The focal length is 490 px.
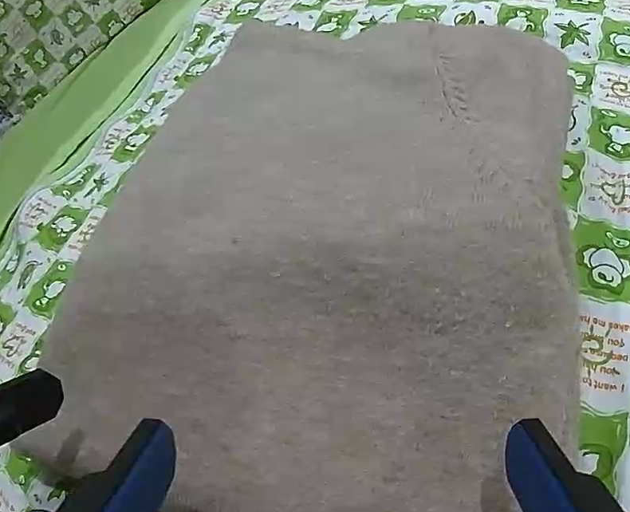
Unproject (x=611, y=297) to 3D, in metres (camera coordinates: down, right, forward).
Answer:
(0.016, 0.127, 0.183)

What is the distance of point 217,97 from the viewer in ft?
0.87

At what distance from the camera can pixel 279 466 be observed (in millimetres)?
146

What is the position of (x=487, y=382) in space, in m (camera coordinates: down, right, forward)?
(0.038, 0.052, 0.138)

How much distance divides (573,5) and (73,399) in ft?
1.32

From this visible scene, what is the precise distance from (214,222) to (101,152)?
270 mm

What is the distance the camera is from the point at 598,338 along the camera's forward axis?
176mm

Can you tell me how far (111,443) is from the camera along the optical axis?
0.17 meters

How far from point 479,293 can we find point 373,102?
4.56 inches

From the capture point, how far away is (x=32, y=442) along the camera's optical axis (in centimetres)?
18.3

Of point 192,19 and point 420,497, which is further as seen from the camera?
point 192,19

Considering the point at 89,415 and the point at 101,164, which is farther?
the point at 101,164

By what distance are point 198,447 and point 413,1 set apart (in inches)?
14.39

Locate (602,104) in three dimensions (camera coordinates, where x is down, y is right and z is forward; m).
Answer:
(-0.098, 0.176, 0.257)

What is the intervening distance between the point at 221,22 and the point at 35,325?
35.2 centimetres

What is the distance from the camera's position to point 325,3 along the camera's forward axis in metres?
0.42

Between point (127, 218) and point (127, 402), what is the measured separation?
0.09 metres

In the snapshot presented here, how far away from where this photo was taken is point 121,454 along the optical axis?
9.4 centimetres

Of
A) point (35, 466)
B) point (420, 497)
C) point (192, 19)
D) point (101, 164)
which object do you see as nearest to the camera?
point (420, 497)

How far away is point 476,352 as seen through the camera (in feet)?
0.47

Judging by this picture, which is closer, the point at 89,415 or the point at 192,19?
the point at 89,415

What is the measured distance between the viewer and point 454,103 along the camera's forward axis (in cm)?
21.4

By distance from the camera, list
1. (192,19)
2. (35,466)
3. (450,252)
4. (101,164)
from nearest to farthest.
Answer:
(450,252)
(35,466)
(101,164)
(192,19)
